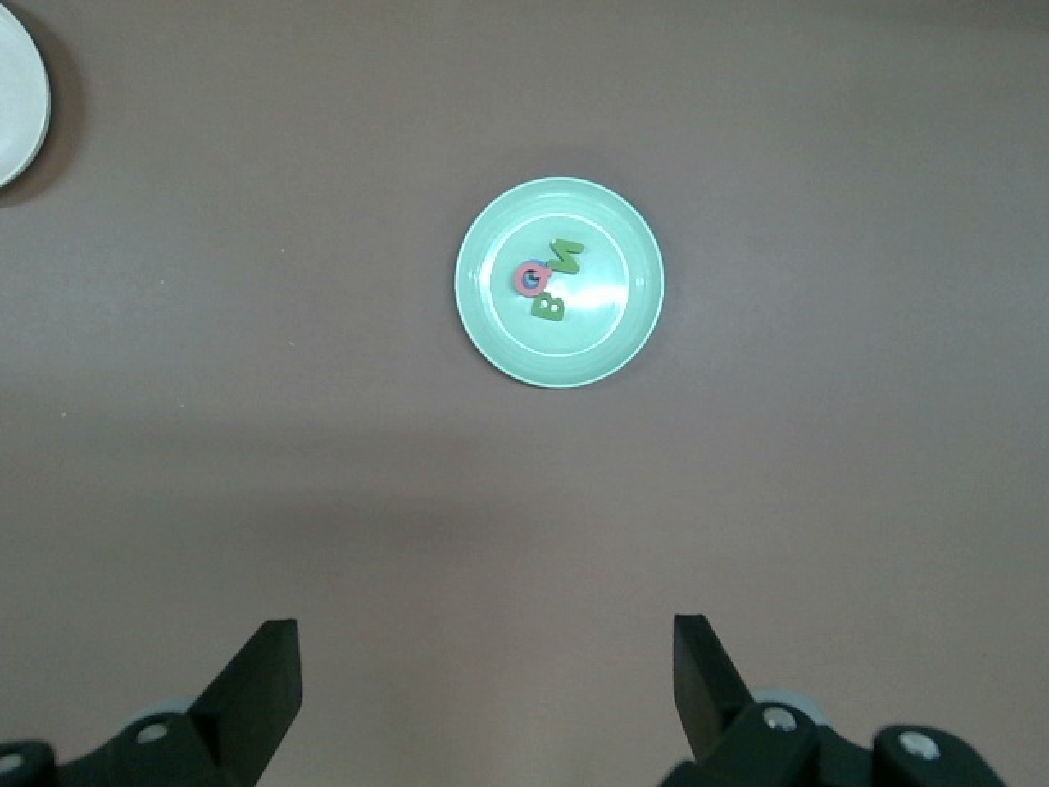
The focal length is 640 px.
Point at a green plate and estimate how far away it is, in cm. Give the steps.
Position in the image: (559, 269)
Edge pixels: (485, 209), (633, 356)
Span in the image = sqrt((633 - 485)**2 + (356 - 209)**2) = 209 px
Real span ~ 19.8 cm
Depth = focal length * real span / span in the image = 640 * 19.8 / 209 = 60.6 cm
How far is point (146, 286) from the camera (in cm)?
62.3
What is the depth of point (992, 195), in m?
0.620
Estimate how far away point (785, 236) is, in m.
0.622
